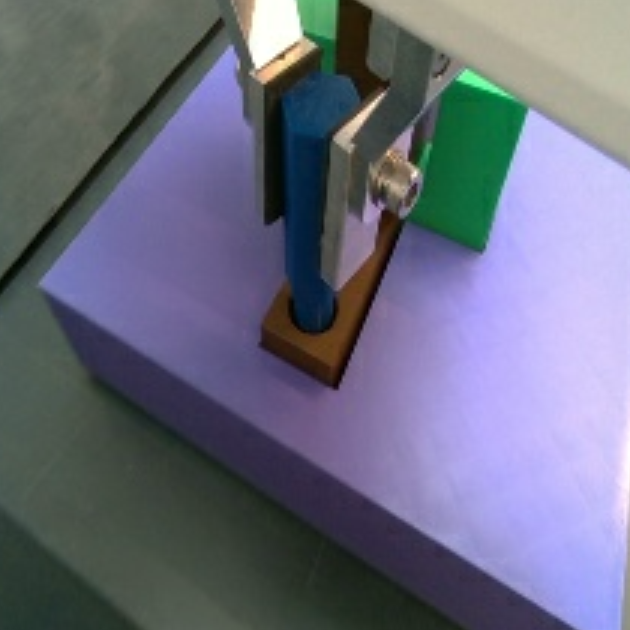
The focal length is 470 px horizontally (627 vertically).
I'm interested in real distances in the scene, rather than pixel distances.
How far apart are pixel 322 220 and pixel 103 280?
4.29 inches

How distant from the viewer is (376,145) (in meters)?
0.113

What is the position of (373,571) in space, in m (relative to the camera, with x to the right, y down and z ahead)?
(0.024, 0.080, 0.196)

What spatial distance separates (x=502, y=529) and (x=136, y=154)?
280 millimetres

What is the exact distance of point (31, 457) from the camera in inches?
8.48

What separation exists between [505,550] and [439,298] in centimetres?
7.6

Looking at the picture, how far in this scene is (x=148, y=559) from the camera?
7.69 inches

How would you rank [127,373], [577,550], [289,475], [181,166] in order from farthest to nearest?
[181,166] > [127,373] > [289,475] > [577,550]

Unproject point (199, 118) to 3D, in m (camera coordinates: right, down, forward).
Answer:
(-0.062, -0.079, 0.248)

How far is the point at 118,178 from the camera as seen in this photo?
0.306 metres

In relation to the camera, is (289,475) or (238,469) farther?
(238,469)

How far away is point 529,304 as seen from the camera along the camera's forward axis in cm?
19.4

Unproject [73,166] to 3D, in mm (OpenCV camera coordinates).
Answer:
(-155, -72, 291)

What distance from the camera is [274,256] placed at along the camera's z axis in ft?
0.669

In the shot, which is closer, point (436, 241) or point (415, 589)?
point (415, 589)

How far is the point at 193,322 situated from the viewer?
18.7cm

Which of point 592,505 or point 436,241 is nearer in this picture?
point 592,505

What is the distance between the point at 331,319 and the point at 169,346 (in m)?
0.064

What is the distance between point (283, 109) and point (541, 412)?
12.0 cm

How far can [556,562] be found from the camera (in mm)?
148

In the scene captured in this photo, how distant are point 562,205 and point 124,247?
0.198 m

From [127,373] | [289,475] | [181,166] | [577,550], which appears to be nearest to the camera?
[577,550]

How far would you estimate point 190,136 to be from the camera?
24.1 cm
